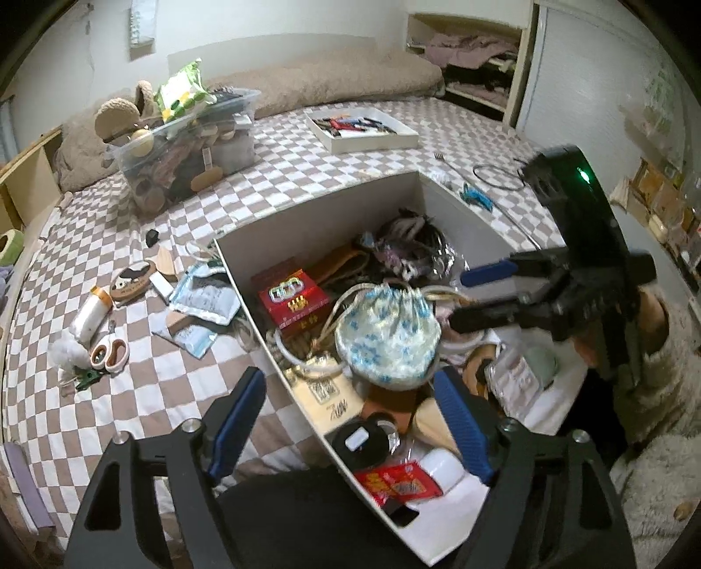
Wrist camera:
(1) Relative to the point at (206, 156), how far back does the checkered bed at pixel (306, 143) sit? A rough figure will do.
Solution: 19 cm
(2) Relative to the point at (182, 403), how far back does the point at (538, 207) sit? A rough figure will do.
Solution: 28 cm
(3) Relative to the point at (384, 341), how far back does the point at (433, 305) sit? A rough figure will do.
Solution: 5 cm
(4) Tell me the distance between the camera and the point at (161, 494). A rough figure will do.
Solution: 17 cm
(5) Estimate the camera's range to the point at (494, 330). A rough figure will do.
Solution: 32 cm
